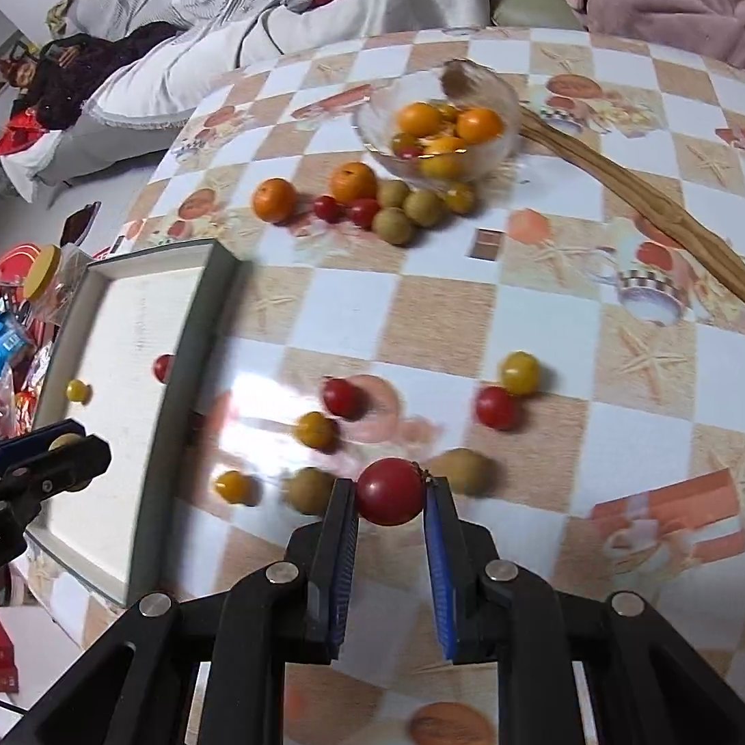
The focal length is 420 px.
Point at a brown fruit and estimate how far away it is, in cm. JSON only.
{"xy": [392, 227], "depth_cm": 26.6}
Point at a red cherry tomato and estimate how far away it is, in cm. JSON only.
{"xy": [389, 489], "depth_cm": 11.5}
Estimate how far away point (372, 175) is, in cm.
28.5
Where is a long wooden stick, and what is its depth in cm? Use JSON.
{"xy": [655, 205], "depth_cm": 22.6}
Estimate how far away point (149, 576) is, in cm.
24.4
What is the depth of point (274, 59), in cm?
43.5
